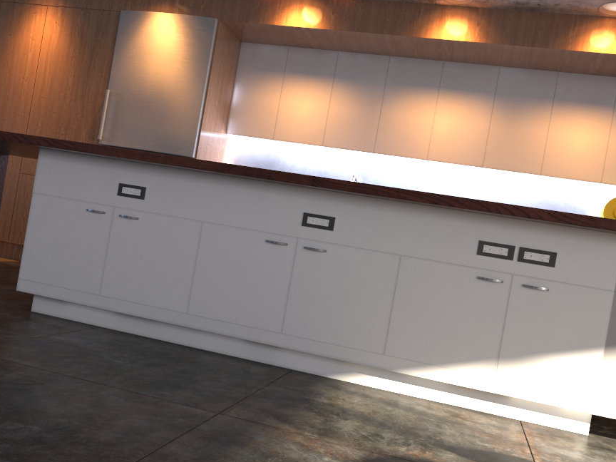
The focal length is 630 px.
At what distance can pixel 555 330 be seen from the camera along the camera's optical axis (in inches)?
111

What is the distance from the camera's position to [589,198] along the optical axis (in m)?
5.51

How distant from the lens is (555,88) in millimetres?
5407

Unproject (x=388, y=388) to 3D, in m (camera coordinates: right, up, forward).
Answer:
(0.39, -0.76, 3.04)

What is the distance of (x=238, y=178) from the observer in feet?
10.6

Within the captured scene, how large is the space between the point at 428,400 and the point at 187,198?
5.18 feet

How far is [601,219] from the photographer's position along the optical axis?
2685 mm

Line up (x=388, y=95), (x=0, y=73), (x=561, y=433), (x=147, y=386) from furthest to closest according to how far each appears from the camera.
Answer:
(x=0, y=73) > (x=388, y=95) > (x=561, y=433) > (x=147, y=386)

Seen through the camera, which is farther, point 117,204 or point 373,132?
point 373,132

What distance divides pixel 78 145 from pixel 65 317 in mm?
951

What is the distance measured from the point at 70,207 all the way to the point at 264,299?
1.22 m

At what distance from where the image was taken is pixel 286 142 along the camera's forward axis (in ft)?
19.7

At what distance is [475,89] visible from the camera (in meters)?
5.57

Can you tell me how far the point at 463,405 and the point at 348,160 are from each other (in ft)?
11.4

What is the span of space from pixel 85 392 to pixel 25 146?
1954 mm

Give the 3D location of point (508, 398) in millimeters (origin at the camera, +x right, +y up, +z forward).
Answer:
(931, -778, 2901)

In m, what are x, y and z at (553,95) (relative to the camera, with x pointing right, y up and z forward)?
(2.10, 1.16, 5.41)

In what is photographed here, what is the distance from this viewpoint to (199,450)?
1820mm

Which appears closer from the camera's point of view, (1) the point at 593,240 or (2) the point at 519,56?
(1) the point at 593,240

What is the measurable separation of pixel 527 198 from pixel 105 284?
151 inches

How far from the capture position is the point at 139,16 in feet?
18.8

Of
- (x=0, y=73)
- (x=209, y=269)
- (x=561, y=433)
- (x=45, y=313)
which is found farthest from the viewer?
(x=0, y=73)

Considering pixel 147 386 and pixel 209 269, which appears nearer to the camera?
pixel 147 386
